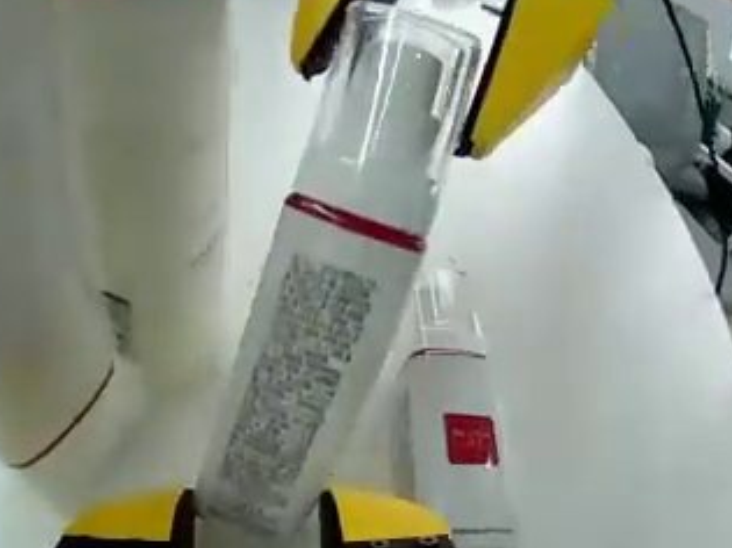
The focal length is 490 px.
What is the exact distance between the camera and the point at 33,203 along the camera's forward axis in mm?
64

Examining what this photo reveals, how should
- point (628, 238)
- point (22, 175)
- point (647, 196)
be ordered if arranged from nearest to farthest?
point (22, 175), point (628, 238), point (647, 196)

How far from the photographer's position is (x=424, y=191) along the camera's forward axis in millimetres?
88

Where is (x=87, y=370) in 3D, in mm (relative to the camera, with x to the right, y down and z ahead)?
(-62, 23, 96)

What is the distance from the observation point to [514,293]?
221mm

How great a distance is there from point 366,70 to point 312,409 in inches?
2.54

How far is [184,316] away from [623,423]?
174mm

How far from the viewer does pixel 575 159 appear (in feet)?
1.21

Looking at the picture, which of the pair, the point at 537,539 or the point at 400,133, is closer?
the point at 400,133

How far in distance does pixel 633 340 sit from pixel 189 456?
0.21 meters

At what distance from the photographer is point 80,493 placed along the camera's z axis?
10.8 cm

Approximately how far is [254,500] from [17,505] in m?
0.07

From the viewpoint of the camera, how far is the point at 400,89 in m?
0.08

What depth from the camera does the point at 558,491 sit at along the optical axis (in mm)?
149

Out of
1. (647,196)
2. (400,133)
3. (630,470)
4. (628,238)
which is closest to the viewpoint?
(400,133)

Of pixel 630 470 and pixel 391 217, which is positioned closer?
pixel 391 217

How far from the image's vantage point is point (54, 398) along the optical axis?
0.09 meters

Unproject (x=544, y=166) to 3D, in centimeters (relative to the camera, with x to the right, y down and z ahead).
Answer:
(13.5, -7.7, 34.1)

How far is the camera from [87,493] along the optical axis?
108mm

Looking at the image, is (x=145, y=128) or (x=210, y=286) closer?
(x=145, y=128)

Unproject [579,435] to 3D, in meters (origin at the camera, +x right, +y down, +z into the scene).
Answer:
(0.085, 0.060, 0.169)

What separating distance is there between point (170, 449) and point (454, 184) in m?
0.22

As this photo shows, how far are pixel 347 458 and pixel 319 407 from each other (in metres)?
0.06
